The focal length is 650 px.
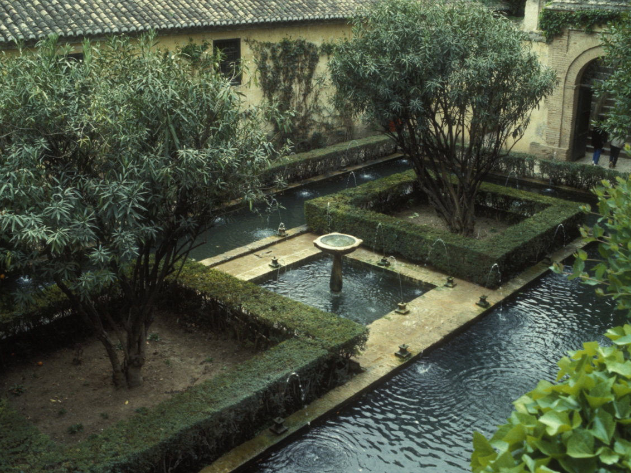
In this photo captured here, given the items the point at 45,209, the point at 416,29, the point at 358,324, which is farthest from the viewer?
the point at 416,29

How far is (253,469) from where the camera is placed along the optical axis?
658 cm

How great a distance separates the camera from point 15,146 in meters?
5.96

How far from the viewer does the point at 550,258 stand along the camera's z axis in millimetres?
11673

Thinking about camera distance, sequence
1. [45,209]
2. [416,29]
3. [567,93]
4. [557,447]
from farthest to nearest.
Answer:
1. [567,93]
2. [416,29]
3. [45,209]
4. [557,447]

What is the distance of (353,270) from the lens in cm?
1152

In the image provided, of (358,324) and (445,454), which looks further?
(358,324)

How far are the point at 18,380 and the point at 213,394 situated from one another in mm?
2680

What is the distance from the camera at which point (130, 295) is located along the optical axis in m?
7.25

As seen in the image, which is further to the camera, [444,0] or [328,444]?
[444,0]

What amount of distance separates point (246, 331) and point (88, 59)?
3950 millimetres

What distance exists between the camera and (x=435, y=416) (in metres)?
7.43

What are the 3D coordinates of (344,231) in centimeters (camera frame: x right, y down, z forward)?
(57, -10, 1262)

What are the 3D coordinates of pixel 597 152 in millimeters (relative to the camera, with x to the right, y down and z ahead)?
(7641, -2263, 17587)

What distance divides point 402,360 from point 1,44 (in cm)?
984

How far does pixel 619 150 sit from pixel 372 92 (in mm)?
8933

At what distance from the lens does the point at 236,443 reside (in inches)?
269

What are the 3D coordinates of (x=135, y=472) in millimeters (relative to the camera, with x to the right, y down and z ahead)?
(-1655, 2164, 5915)

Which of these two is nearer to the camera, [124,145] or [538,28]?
[124,145]

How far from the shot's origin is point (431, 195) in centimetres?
1318

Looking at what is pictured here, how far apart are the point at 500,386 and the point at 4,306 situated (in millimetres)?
5784

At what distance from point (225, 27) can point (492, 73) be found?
808 cm

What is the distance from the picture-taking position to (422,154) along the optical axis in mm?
13401
